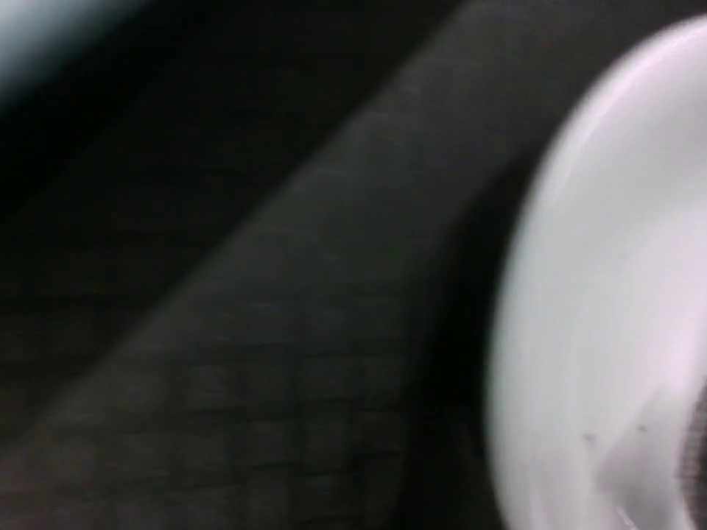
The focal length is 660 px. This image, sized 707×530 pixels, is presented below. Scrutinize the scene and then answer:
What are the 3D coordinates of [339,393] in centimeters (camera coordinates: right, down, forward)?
(-0.3, 2.3, 11.6)

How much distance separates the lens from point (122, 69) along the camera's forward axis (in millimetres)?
106

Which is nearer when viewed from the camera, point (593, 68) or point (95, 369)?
point (95, 369)

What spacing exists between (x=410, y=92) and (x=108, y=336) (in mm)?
67

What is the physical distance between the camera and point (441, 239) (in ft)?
0.40

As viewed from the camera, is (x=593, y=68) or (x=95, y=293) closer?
(x=95, y=293)

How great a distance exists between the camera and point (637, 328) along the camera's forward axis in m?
0.11

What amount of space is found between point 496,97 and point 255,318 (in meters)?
0.06

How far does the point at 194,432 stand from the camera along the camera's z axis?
11.0 centimetres

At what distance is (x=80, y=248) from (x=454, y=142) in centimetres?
6.7

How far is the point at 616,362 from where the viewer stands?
0.11 m

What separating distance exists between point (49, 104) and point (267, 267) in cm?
4.3

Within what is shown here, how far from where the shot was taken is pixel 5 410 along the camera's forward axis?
0.333 ft

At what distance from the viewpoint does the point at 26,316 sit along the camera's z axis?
0.335 ft

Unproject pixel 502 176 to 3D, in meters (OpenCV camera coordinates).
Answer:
(0.028, -0.017, 0.126)

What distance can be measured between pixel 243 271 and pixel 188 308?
0.036ft

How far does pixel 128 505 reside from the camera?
10.7cm

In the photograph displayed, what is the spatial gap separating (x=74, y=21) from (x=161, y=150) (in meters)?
0.02

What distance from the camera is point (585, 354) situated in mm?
107

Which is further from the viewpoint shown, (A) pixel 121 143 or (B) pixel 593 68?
(B) pixel 593 68

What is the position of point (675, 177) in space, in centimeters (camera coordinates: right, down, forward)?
(5.3, -1.4, 11.1)
